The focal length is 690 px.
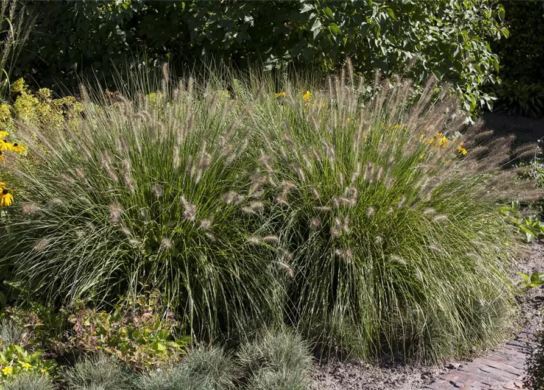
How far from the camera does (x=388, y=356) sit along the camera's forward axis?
403 centimetres

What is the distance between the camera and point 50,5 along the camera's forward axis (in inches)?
276

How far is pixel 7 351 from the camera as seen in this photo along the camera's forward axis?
139 inches

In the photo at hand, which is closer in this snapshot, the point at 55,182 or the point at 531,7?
the point at 55,182

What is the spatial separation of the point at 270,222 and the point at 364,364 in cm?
99

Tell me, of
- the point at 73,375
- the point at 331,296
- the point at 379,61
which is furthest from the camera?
the point at 379,61

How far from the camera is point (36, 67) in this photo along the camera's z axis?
775cm

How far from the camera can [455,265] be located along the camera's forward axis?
4.11 metres

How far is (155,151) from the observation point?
4145mm

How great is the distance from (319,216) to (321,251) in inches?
8.5

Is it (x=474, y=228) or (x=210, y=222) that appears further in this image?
(x=474, y=228)

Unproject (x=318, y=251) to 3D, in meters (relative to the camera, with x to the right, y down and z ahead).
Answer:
(0.27, 0.33, 4.04)

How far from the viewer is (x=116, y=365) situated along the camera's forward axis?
11.4 ft

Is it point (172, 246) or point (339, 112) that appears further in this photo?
point (339, 112)

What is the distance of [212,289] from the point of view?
3967mm

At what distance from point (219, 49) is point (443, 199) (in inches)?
124

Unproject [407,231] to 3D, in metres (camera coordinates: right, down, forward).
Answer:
(0.81, 0.22, 4.14)

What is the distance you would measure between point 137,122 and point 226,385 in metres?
1.69

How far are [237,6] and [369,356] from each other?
3675 millimetres

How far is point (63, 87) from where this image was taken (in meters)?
7.26

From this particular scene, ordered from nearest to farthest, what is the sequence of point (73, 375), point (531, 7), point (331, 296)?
1. point (73, 375)
2. point (331, 296)
3. point (531, 7)

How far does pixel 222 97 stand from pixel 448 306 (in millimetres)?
2083

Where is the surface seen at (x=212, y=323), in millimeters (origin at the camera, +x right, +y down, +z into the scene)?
(-333, 715, 3838)
